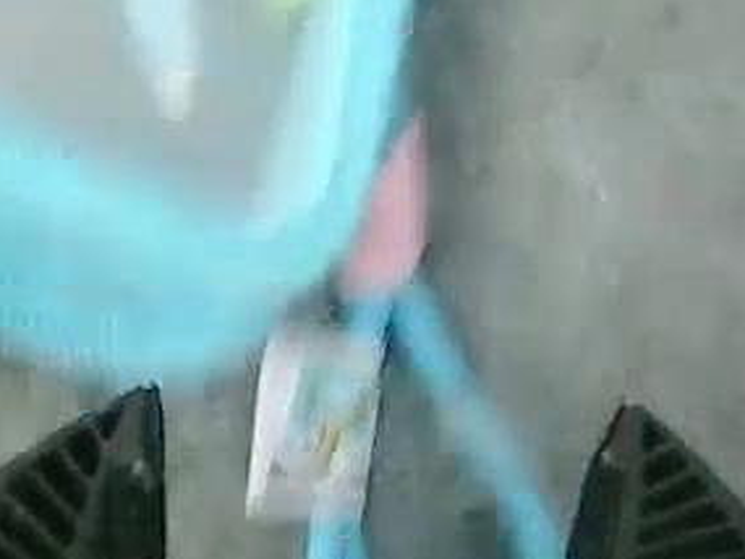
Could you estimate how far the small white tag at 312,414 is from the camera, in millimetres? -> Roughly 216 millimetres
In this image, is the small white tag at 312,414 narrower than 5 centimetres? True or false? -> True
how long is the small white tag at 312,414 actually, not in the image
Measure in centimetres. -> Roughly 4 centimetres
